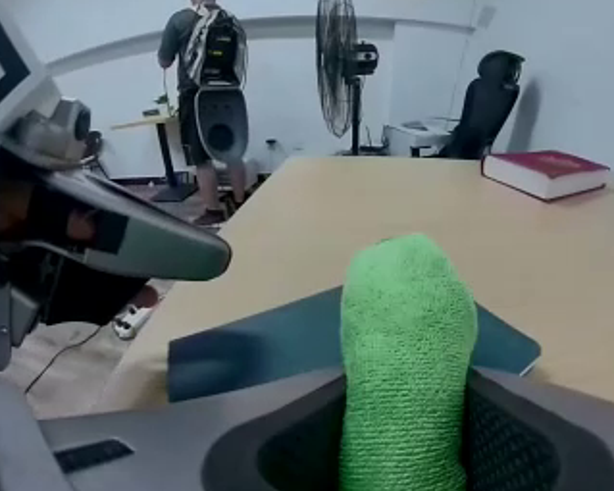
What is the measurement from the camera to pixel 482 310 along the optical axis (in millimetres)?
184

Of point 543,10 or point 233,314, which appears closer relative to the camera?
point 233,314

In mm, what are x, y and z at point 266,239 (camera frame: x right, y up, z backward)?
(-48, 7, -361)

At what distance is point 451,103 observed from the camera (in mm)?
2025

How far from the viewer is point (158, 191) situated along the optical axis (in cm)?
291.0

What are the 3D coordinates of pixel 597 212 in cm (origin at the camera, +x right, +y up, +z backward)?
(47.7, 5.1, -32.8)

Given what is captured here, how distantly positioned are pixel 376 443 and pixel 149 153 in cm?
349.0

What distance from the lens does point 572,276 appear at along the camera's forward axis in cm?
21.8

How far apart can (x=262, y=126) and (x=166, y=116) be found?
2.700ft

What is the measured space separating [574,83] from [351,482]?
1.494m

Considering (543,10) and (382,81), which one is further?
(382,81)

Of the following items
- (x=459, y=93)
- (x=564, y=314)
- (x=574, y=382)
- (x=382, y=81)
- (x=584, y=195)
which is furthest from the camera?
(x=382, y=81)

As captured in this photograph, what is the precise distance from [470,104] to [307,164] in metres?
1.022

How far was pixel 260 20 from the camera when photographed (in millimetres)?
2194

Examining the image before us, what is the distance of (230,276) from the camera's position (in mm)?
302

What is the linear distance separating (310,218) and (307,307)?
19.3 cm

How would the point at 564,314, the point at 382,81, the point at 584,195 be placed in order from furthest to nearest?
the point at 382,81 → the point at 584,195 → the point at 564,314

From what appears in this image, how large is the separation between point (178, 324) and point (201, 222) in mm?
2142

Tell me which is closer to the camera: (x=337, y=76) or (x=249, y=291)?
(x=249, y=291)

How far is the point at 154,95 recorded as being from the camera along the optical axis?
2701 millimetres

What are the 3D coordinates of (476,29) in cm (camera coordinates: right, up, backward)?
(117.4, 169.7, -165.8)

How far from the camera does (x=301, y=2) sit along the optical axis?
1.996 metres

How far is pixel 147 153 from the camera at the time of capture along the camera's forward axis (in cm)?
299.3
